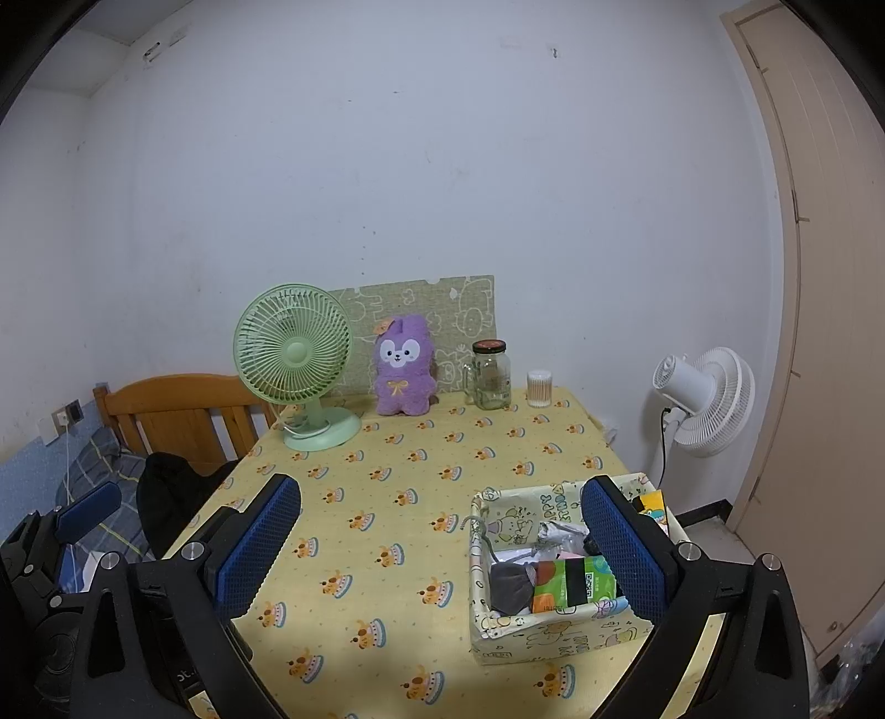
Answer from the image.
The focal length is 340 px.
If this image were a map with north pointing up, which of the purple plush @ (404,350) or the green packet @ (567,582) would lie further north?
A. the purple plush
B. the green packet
A
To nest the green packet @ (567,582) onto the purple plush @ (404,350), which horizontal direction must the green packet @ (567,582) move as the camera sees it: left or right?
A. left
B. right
A
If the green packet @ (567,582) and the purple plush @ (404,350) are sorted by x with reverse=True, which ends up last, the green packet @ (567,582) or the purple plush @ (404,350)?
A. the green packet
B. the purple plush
B
